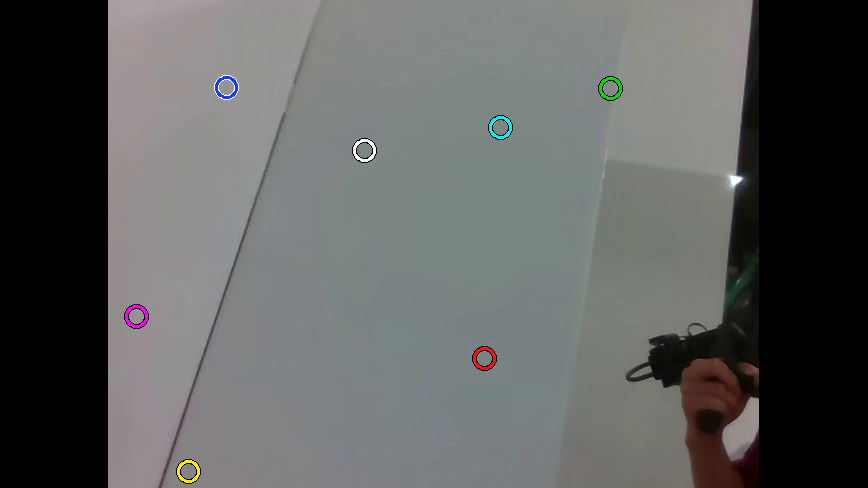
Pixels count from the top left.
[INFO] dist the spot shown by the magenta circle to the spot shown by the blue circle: 25.5 cm
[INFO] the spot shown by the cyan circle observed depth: 98.9 cm
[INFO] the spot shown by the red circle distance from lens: 87.3 cm
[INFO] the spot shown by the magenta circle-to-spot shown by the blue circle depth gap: 11.1 cm
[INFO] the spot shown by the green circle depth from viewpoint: 101.1 cm
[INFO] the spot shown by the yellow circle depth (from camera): 82.7 cm
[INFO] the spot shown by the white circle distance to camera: 97.8 cm
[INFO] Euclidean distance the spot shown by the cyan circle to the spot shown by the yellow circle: 52.1 cm
